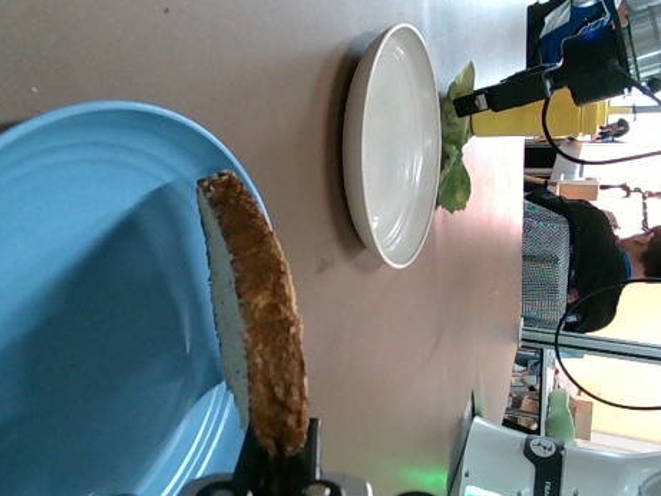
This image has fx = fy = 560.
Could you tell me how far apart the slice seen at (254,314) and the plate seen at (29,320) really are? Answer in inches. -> 3.9 inches.
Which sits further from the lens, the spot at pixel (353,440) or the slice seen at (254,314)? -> The spot at pixel (353,440).
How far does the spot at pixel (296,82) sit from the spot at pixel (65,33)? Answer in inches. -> 6.6 inches.
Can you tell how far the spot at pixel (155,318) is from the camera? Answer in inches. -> 9.3 inches.
